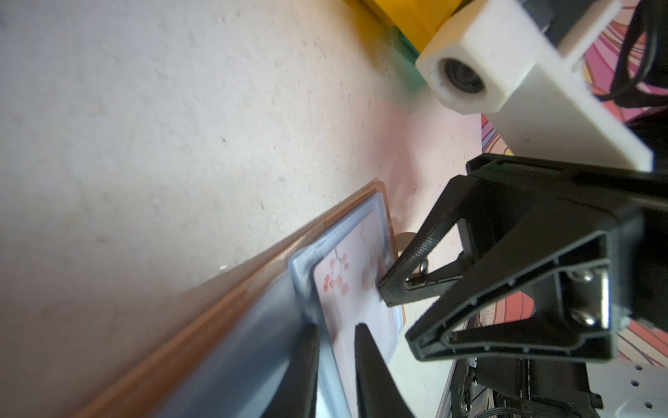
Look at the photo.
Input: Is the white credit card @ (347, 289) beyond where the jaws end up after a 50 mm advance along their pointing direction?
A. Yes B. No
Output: B
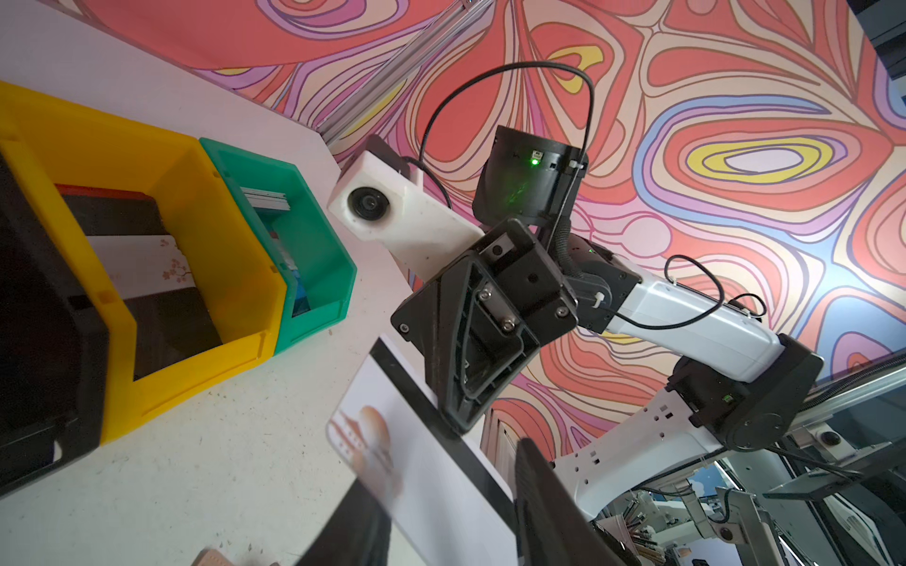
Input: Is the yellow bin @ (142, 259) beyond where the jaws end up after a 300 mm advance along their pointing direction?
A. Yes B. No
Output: B
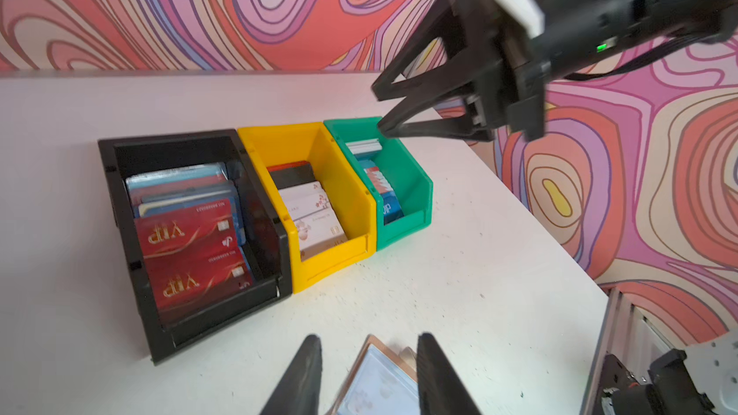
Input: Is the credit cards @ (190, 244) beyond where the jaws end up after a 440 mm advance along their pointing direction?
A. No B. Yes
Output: A
